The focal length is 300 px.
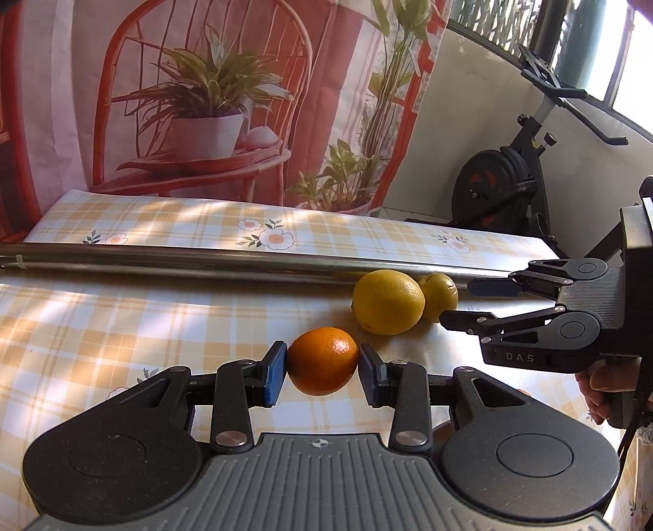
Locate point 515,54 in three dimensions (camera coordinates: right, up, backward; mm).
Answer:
(1048, 1191, -1053)

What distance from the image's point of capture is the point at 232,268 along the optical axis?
25.7 centimetres

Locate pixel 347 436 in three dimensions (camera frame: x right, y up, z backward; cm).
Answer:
(0.6, -3.6, -6.2)

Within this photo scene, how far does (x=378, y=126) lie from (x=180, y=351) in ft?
2.60

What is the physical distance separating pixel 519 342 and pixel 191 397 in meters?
0.19

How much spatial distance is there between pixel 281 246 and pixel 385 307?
0.14m

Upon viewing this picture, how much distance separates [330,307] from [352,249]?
101 millimetres

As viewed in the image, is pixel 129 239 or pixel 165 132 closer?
pixel 129 239

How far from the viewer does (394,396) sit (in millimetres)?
100

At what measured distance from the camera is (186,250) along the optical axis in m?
0.25

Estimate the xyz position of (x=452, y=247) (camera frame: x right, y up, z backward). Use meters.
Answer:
(0.191, 0.042, -0.414)

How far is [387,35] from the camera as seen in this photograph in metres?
0.57

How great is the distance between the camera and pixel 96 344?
7.32 inches

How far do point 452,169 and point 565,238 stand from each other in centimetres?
66.3

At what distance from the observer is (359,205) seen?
94.4cm

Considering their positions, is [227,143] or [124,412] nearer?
[124,412]

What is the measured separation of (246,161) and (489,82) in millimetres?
1307

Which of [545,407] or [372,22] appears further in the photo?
[372,22]

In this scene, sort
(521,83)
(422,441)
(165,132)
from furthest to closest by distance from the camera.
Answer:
1. (521,83)
2. (165,132)
3. (422,441)

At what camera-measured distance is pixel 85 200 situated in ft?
1.05

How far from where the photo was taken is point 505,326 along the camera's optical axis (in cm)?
18.7

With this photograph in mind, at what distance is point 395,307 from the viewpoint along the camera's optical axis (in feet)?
0.77

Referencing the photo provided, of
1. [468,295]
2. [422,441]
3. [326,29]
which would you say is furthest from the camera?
[326,29]
